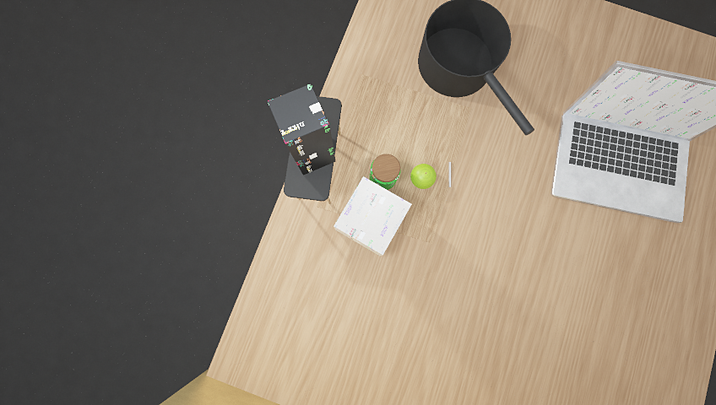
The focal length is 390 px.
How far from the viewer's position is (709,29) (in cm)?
199.4

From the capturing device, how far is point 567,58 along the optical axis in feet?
3.311

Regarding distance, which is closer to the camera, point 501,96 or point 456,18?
point 501,96

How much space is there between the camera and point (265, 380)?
87.7 centimetres

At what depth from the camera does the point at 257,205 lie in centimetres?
182.3

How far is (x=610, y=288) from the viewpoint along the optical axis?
918mm

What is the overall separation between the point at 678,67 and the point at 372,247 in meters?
0.943

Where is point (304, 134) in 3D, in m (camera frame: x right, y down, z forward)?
(-0.080, -0.102, 0.576)

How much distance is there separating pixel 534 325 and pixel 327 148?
64.2cm

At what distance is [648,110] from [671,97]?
0.058 meters

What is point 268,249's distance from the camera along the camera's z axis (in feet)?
3.027

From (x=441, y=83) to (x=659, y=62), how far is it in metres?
0.596

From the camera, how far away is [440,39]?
1009mm

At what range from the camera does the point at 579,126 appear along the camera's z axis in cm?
96.7

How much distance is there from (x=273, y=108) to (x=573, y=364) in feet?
2.852

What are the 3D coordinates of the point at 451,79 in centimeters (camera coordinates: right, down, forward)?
(21.9, -28.8, 90.3)

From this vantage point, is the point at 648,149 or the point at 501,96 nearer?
the point at 501,96

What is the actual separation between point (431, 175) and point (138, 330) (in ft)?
5.115

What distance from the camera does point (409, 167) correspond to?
0.957 meters

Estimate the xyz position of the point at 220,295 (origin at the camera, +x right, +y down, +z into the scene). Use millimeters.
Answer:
(-625, 425, 1756)
